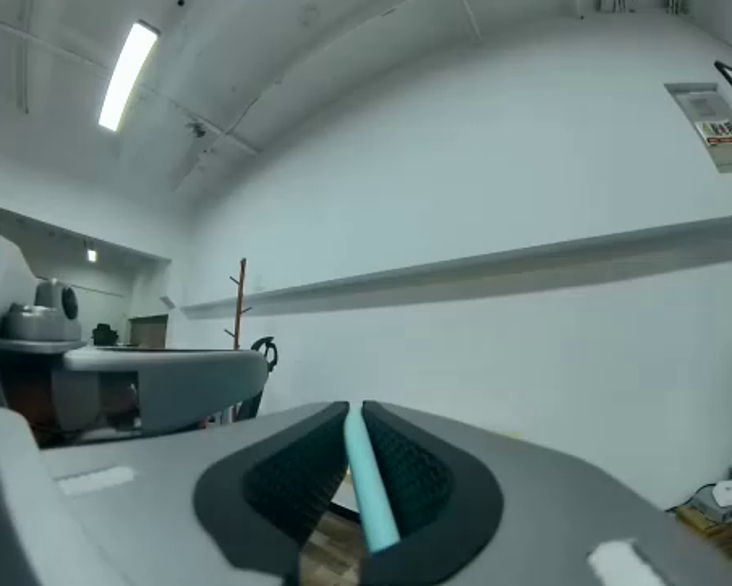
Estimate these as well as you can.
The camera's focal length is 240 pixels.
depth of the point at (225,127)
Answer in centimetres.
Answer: 195.0 cm
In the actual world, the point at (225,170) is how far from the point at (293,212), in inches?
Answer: 70.9 in
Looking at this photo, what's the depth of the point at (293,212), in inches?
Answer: 65.2 in
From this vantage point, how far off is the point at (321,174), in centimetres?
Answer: 157.9 cm
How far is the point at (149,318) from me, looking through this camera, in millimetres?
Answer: 5017 mm
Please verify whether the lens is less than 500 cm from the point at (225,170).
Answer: Yes
